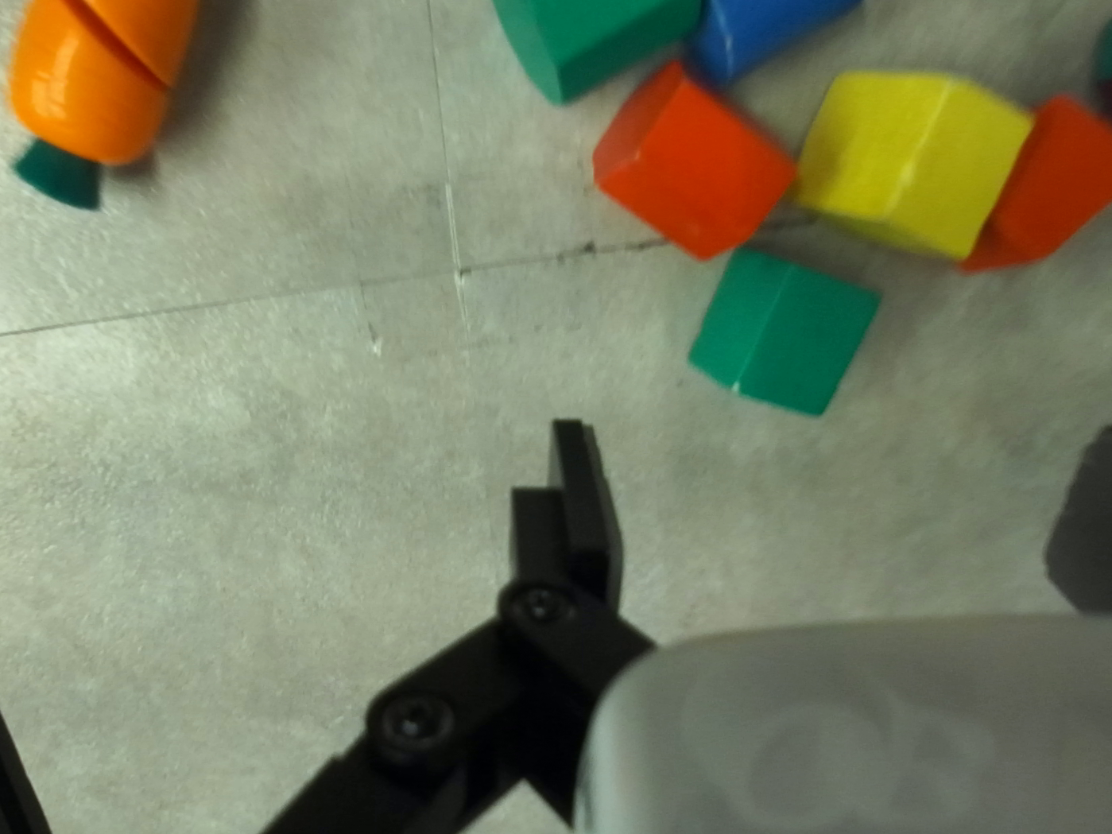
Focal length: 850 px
1. If a loop walks image rows from top to bottom, which of the green block at (786, 320) or the yellow block at (913, 141) does it hit first?
The yellow block.
2. After a quarter turn clockwise of the image, which of the green block at (786, 320) or the yellow block at (913, 141) lies closer to the left edge?
The green block.
